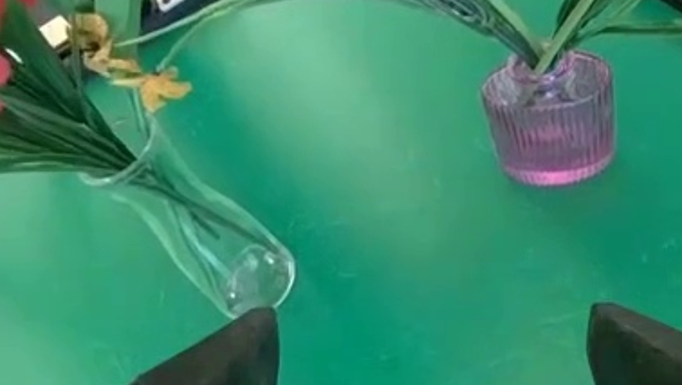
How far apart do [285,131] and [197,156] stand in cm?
8.6

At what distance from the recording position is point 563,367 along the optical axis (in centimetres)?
28.6

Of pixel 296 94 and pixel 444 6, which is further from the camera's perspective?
pixel 296 94

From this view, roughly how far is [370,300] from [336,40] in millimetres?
276

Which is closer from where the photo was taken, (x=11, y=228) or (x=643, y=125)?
(x=643, y=125)

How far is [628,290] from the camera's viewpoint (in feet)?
0.973

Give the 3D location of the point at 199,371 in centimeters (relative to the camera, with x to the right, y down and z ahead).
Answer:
(-1.8, 2.3, 7.6)

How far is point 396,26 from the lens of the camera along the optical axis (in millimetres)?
518

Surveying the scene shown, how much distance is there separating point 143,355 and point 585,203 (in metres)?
0.308

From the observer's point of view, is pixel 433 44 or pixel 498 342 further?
pixel 433 44

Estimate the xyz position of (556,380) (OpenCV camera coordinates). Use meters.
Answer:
(0.110, 0.095, 0.283)

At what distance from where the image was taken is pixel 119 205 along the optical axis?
51.8 cm

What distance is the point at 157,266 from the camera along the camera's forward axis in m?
0.452

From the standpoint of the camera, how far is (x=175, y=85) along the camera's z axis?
277 mm

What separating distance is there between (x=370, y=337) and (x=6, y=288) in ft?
1.151

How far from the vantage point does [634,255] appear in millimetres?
307

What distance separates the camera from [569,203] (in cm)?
34.3
